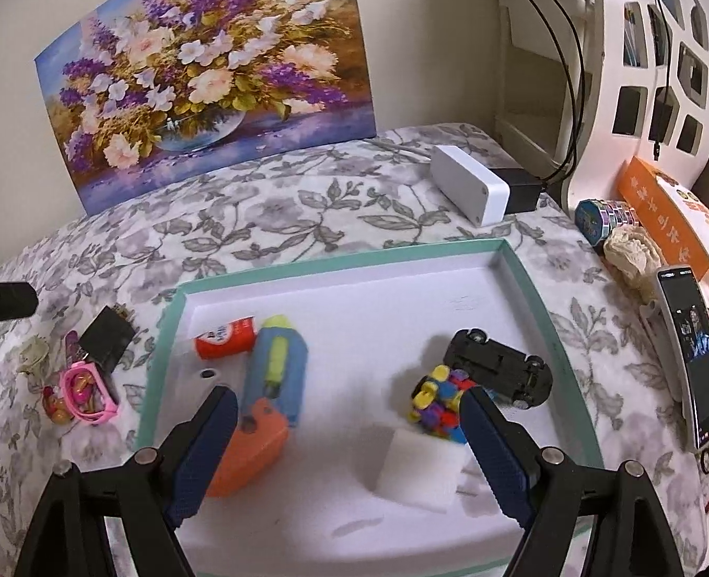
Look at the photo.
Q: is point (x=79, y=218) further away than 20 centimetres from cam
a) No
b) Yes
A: b) Yes
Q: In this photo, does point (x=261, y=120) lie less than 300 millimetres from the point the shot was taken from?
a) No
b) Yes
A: a) No
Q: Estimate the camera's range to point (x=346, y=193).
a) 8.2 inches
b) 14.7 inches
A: b) 14.7 inches
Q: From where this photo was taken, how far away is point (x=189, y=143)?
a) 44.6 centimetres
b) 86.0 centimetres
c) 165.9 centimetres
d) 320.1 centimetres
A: a) 44.6 centimetres
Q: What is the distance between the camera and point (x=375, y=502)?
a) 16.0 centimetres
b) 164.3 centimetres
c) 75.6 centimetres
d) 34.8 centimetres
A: a) 16.0 centimetres
